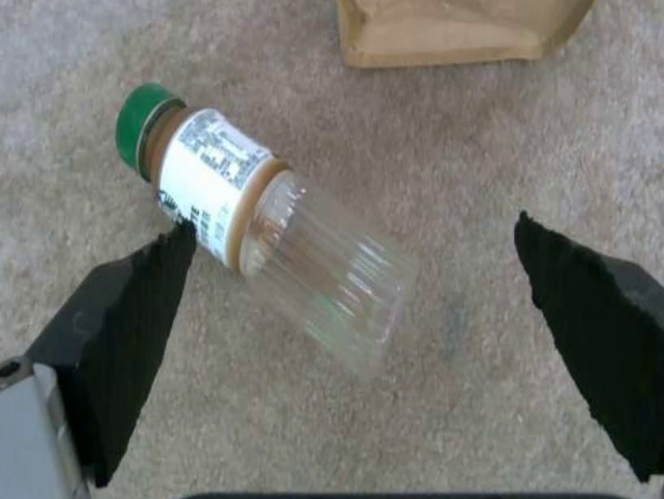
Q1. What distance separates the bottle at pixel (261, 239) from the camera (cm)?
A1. 18.9cm

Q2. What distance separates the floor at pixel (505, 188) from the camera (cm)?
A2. 23.6cm

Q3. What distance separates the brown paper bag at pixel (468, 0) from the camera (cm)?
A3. 22.2cm

